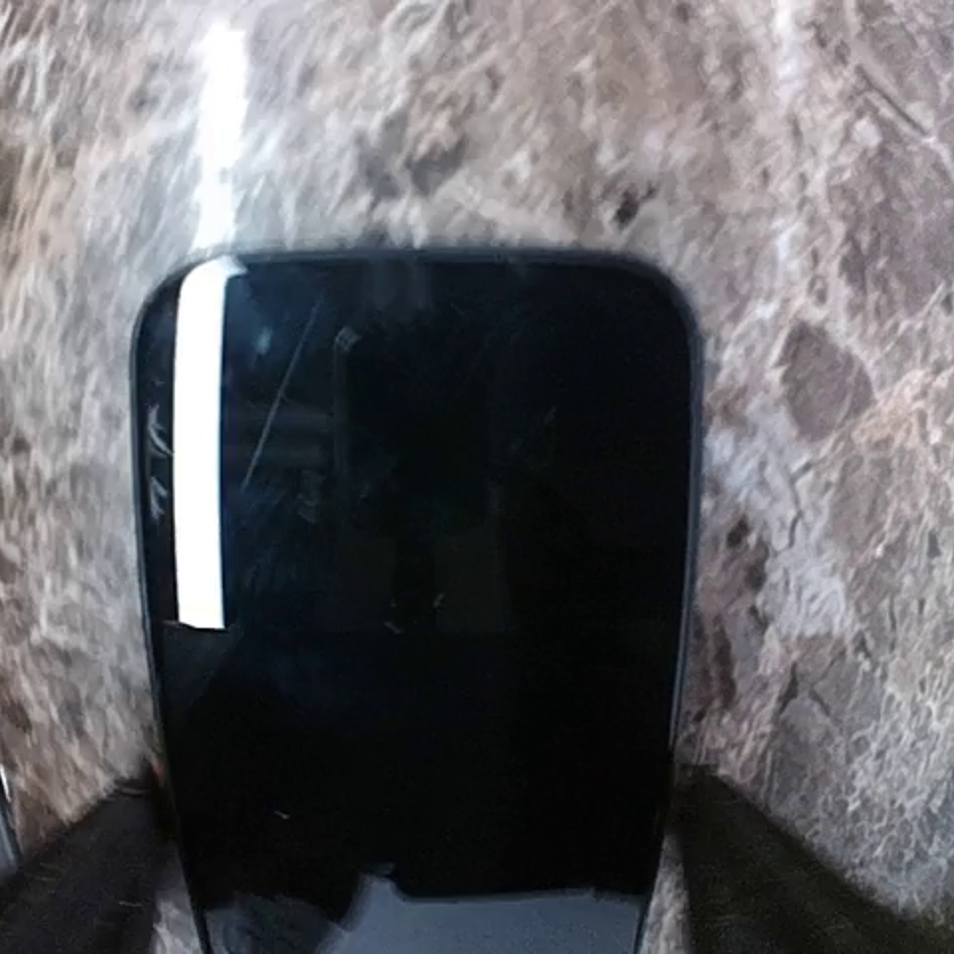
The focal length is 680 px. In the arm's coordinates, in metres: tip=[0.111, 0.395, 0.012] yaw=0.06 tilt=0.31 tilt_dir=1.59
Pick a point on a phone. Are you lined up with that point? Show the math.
Phone: pixel (418, 617)
Spot straight below the gripper: (421, 824)
Error right in the image ≈ 0.000 m
Error up in the image ≈ 0.034 m
Image right, in the arm's axes = (cos(yaw), sin(yaw)) = (cos(0.06), sin(0.06)) = (0.998, 0.060)
Image up, in the arm's axes = (-sin(yaw), cos(yaw)) = (-0.060, 0.998)
Move = error right · image right + error up · image up = 0.000 · (0.998, 0.060) + 0.034 · (-0.060, 0.998) = (-0.002, 0.034) m
Target = tip + move = (0.111, 0.395) + (-0.002, 0.034) = (0.109, 0.429) m
Length of the move = √((-0.002)² + 0.034²) = 0.034 m
Lined up (within 0.02 m)? 0.034 ≥ 0.02, so no
